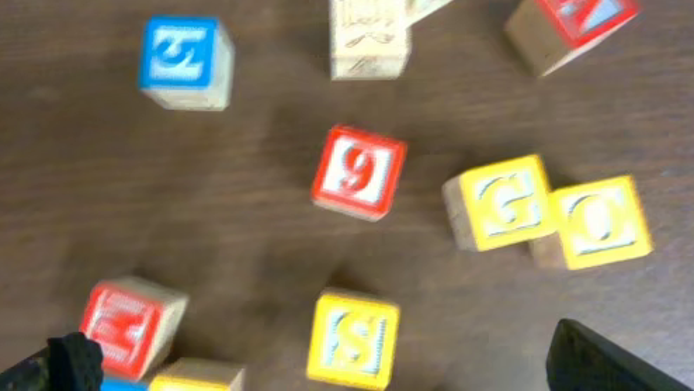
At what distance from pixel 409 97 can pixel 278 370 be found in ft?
0.45

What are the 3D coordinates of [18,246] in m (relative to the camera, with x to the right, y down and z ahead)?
(-0.158, 0.025, 0.206)

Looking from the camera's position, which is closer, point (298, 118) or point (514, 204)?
point (514, 204)

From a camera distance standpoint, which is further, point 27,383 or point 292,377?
point 292,377

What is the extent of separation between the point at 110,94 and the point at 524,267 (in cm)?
21.1

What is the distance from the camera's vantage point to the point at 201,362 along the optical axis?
199mm

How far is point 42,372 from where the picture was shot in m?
0.07

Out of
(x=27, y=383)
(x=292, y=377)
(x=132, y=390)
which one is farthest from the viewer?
(x=292, y=377)

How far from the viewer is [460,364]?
0.20 metres

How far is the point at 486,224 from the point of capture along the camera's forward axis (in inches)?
7.03

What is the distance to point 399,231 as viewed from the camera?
0.21m

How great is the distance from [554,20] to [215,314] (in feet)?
0.62

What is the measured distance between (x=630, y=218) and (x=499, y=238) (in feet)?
0.16

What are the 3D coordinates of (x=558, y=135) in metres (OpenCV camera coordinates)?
(0.095, -0.027, 0.214)

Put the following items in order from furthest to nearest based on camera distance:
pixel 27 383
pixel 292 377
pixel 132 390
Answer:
1. pixel 292 377
2. pixel 132 390
3. pixel 27 383

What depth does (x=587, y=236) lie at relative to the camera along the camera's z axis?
178 millimetres

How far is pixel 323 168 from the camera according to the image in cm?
18.1

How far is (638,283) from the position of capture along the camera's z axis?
207mm

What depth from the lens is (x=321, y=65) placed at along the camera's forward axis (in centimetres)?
21.7

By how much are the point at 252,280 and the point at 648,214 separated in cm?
17.8

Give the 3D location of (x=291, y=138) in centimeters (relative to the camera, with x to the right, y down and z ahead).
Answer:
(-2.6, -2.7, 21.3)

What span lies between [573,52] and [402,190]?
8.9 centimetres
